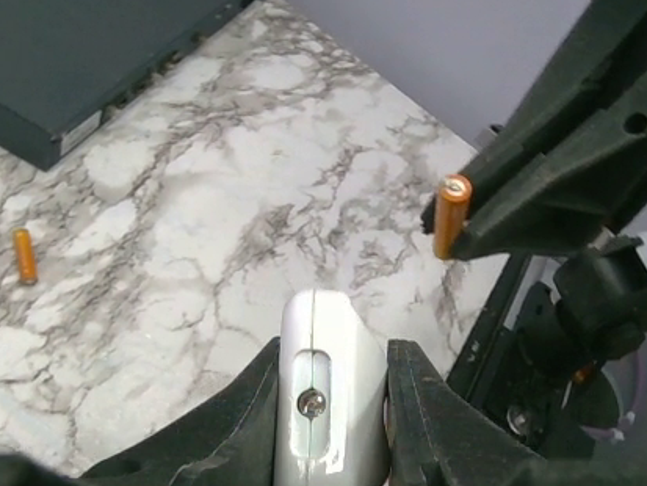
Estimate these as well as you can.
Prompt: How far away from the viewer does pixel <13, 267> sit in mm?
Response: 435 millimeters

Prompt: Pixel <425, 270> or pixel <39, 166>: which one is nearer the camera?
Response: pixel <39, 166>

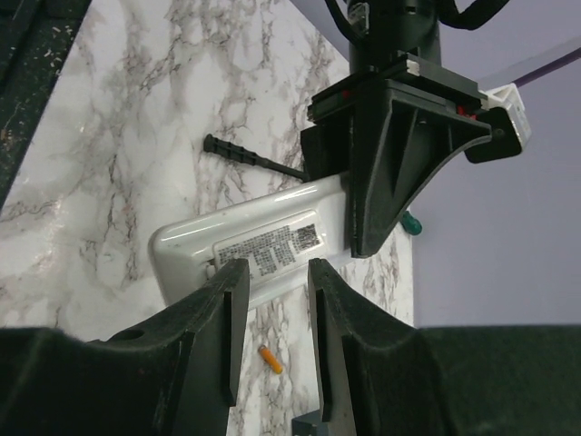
Prompt: How far away from the viewer does pixel <89, 339> sit in mm?
Response: 304 millimeters

Prompt: Pixel <345, 115> or pixel <437, 254>: which one is nearer the camera?
Response: pixel <345, 115>

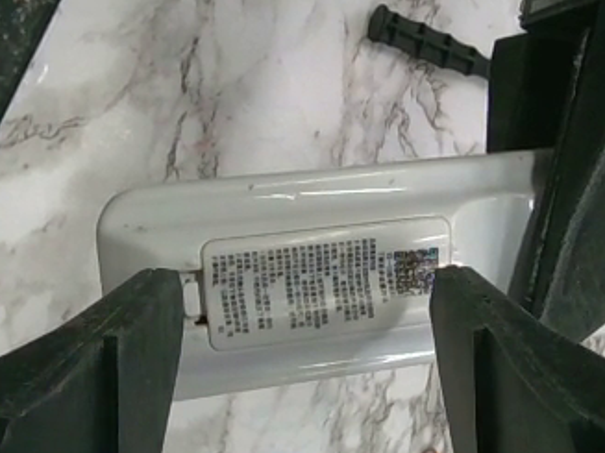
Prompt: How far away from the viewer does pixel <511, 365> sit in mm?
Response: 90 millimeters

Prompt: Pixel <246, 204> or pixel <419, 100>: which one is nearer the camera?
Response: pixel <246, 204>

